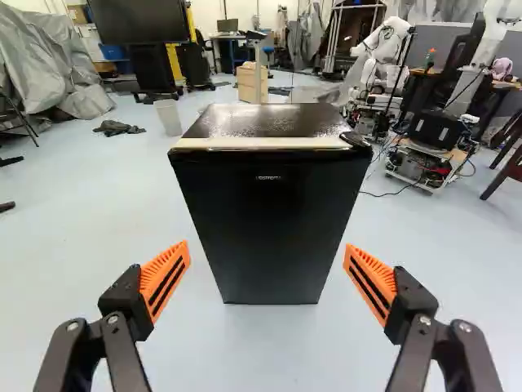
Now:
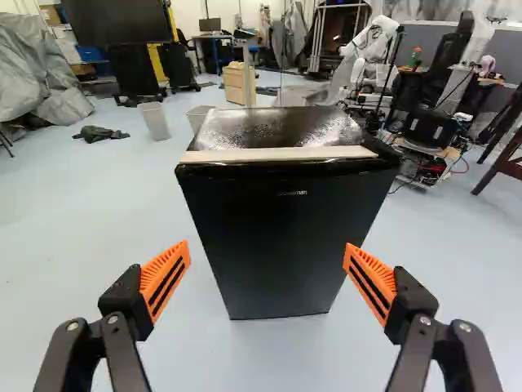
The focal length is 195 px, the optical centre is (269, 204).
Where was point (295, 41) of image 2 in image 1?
[311, 41]
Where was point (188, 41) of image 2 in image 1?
[205, 41]
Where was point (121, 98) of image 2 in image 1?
[140, 95]
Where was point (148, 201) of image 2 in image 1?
[157, 192]
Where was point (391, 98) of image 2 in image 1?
[402, 99]
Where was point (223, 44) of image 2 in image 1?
[240, 44]
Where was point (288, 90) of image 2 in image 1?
[300, 90]
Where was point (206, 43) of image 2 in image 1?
[223, 44]
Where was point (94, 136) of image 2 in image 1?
[112, 130]
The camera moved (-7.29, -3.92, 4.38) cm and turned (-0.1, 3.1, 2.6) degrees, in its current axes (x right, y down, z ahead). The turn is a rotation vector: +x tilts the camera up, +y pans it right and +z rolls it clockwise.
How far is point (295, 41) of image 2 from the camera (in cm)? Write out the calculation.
Match in image 1: (311, 41)
Lens distortion: small
Without the rotation = (311, 41) rotated by (0.1, -3.1, -2.6) degrees = (293, 40)
Disparity in x = 293 - 295 = -2 px, too small to triangulate
Estimated depth ≈ 700.4 cm
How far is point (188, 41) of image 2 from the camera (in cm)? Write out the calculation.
Match in image 1: (205, 41)
Lens distortion: small
Without the rotation = (205, 41) rotated by (0.1, -3.1, -2.6) degrees = (185, 40)
Disparity in x = 185 - 188 = -3 px, too small to triangulate
Estimated depth ≈ 598.4 cm
